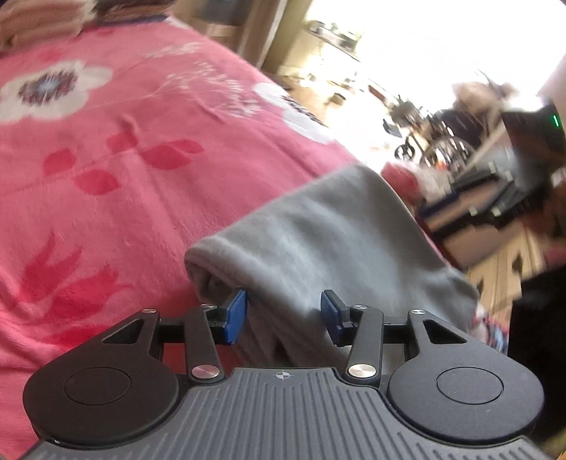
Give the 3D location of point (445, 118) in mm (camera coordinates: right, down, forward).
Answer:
(1031, -730, 1364)

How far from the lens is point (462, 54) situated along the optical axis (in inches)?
69.65

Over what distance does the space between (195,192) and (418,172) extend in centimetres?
146.3

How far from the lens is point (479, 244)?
107.9 centimetres

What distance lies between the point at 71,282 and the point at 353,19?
253.0 centimetres

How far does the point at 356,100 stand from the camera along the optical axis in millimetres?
2234

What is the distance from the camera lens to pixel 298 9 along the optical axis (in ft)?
4.62

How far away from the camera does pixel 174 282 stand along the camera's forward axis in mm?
189

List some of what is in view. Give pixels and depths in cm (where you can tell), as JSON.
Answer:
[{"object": "pink flowered blanket", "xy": [105, 159], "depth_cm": 22.3}, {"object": "folded grey garment", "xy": [318, 241]}]

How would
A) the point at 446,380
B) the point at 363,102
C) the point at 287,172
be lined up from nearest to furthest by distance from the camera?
the point at 446,380 → the point at 287,172 → the point at 363,102

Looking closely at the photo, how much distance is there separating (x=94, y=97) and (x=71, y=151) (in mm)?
127

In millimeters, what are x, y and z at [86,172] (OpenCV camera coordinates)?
(-198, -59, 204)

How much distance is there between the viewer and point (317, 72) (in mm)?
1957

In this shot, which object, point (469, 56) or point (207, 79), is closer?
point (207, 79)

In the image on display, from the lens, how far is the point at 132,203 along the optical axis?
0.690 feet

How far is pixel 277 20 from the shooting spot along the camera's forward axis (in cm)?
133.5

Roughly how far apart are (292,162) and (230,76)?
243 mm

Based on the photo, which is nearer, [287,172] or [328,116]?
[287,172]
